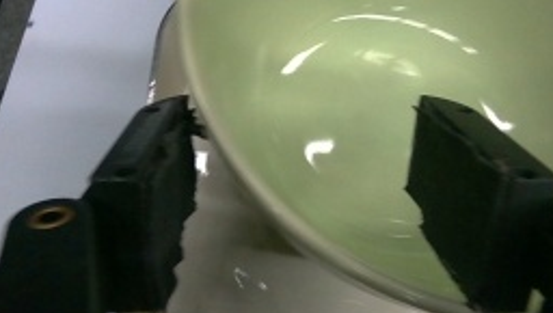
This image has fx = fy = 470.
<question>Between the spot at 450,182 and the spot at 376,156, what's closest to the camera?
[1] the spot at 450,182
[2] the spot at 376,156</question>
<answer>[1]</answer>
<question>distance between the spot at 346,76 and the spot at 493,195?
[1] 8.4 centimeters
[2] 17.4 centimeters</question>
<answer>[1]</answer>
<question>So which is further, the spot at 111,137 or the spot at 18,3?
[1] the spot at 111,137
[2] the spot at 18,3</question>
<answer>[2]</answer>
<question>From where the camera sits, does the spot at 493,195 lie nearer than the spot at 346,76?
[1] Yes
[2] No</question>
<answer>[1]</answer>
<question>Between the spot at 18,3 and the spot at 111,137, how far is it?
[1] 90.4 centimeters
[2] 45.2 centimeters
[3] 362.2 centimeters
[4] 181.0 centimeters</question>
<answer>[1]</answer>
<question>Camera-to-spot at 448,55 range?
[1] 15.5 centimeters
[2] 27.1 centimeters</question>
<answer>[1]</answer>
